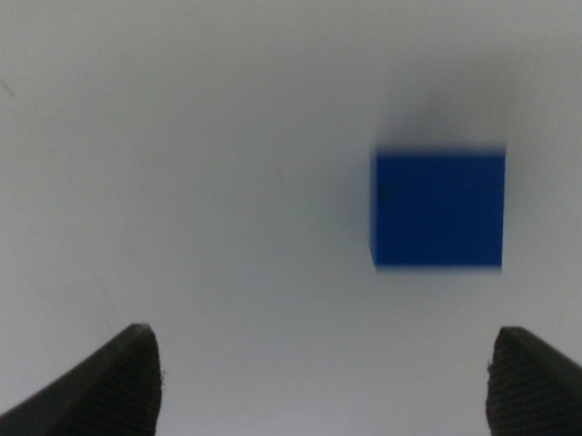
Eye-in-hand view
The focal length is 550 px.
up-down alignment to the blue cube, tool frame:
0.3 in up
remaining stroke from the fingertips to the blue cube:
4.1 in
the blue cube L/R of the fingertips:
right
